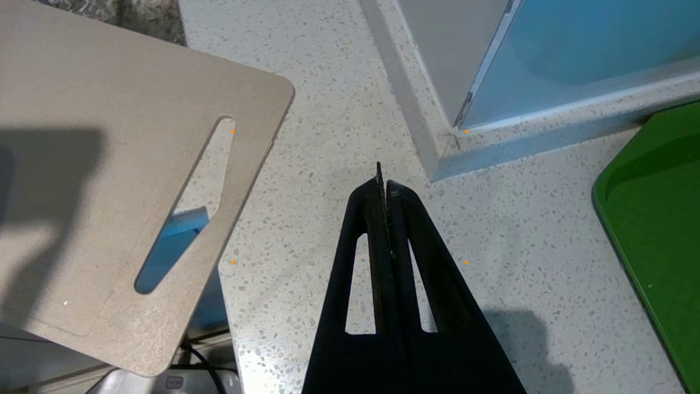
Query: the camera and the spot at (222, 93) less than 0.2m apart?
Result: nope
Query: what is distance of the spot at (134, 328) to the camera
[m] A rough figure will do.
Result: 0.30m
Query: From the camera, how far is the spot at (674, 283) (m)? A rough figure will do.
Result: 0.34m
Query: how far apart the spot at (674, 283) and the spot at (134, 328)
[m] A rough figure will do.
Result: 0.40m
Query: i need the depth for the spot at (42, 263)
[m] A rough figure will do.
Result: 0.31m
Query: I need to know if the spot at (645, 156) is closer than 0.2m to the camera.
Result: nope
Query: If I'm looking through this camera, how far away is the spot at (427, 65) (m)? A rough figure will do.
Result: 0.36m
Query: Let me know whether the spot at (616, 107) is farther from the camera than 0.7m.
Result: nope
